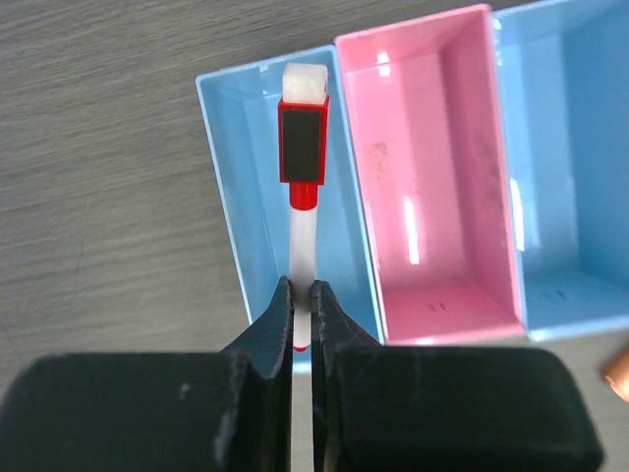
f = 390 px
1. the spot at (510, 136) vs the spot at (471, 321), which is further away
spot at (510, 136)
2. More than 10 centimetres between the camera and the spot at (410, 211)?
Yes.
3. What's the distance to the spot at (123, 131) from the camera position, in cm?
27.7
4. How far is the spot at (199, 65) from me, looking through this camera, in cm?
26.5
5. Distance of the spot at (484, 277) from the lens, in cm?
25.6
